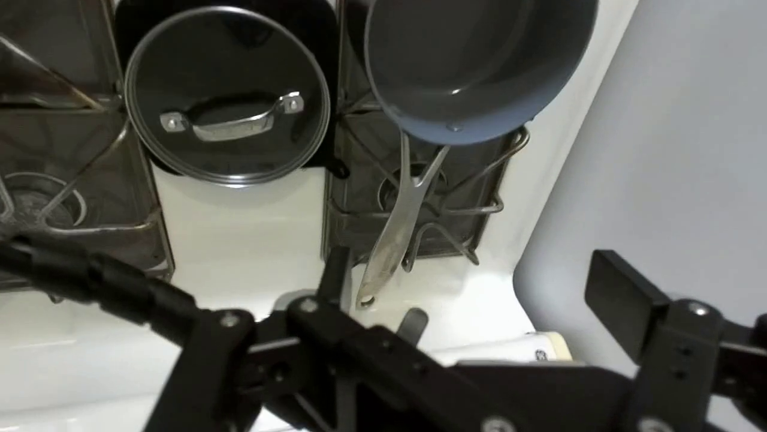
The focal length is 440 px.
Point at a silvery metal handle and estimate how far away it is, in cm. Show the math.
Pixel: (241, 128)
Endpoints: (166, 131), (302, 109)
Apparent size = sqrt((302 - 166)^2 + (131 - 109)^2) = 138 px
Real size: about 11.8 cm
Depth = focal length * real size / apparent size = 440 * 11.8 / 138 = 37.6 cm
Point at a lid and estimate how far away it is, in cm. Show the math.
Pixel: (228, 95)
Endpoints: (126, 95), (329, 95)
Apparent size = 329 - 126 = 203 px
Real size: about 16.7 cm
Depth = focal length * real size / apparent size = 440 * 16.7 / 203 = 36.2 cm
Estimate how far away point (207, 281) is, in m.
0.543
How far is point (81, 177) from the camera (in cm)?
41.7
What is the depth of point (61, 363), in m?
0.550
